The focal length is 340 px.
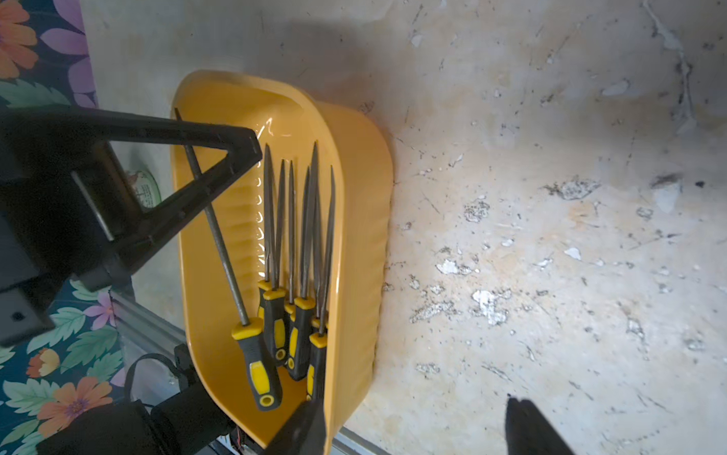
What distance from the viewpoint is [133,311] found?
55.6cm

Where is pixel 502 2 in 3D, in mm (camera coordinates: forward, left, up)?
(167, -71, 106)

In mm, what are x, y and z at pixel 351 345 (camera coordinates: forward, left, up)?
(214, 6, -68)

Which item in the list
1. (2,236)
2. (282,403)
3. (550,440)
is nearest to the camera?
(550,440)

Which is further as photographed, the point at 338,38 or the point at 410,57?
the point at 338,38

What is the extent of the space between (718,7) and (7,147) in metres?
0.25

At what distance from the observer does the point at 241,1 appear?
282 mm

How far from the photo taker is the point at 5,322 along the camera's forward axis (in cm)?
11.8

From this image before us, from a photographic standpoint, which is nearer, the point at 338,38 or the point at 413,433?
the point at 338,38

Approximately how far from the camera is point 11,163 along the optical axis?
0.12 meters

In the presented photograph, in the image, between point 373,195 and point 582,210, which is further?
point 373,195

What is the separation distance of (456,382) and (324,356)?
4.10 inches

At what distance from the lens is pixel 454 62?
0.19 metres

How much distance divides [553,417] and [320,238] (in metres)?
0.19

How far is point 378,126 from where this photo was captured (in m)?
0.23

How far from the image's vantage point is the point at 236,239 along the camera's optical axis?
0.31 metres

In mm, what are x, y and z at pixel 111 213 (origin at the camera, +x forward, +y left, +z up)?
(142, 95, 5)

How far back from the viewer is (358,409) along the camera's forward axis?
295 mm

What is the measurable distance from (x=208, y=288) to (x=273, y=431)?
0.12 meters

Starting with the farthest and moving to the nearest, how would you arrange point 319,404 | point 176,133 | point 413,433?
1. point 413,433
2. point 176,133
3. point 319,404

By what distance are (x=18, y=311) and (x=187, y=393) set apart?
1.066 feet

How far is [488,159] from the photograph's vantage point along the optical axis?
0.19m

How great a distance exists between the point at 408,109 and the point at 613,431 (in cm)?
20.6
